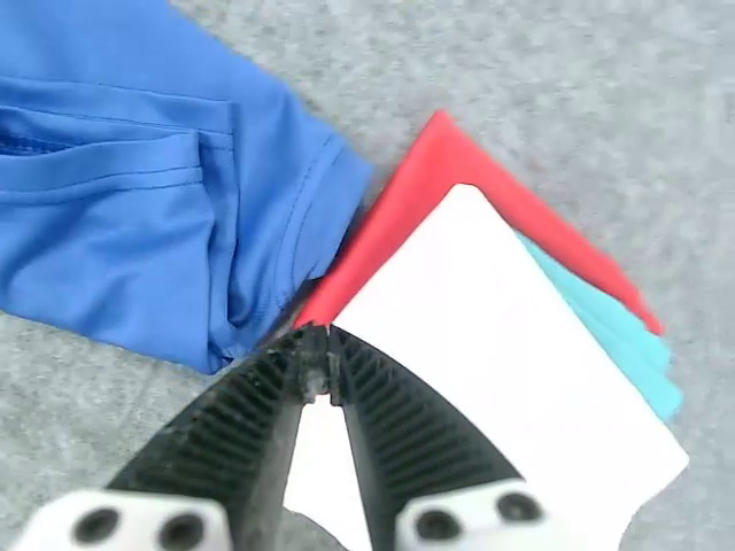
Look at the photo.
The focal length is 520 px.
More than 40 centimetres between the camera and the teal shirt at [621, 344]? No
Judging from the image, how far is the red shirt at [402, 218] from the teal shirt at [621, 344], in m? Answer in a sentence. The straight-line distance between the red shirt at [402, 218] and the teal shirt at [621, 344] is 0.12 metres.
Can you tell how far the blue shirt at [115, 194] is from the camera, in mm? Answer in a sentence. The blue shirt at [115, 194] is at a depth of 205 millimetres.
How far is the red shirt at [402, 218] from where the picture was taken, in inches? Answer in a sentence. From the viewpoint of this photo, the red shirt at [402, 218] is 9 inches away.
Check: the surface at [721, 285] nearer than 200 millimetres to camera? No
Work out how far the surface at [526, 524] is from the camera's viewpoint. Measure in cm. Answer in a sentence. In camera coordinates, the surface at [526, 524] has a depth of 7 centimetres.
